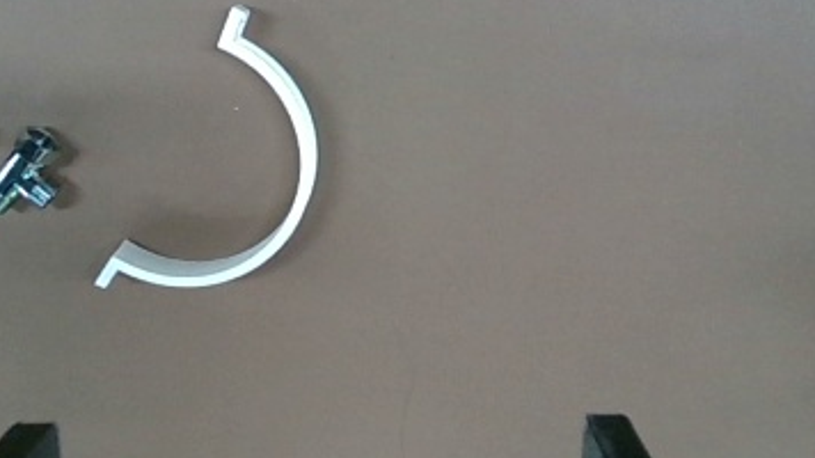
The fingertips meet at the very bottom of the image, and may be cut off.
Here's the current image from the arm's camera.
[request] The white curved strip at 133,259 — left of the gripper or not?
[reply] Yes.
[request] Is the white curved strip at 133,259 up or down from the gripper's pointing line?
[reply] Down.
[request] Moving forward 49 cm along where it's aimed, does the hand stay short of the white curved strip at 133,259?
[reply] No.
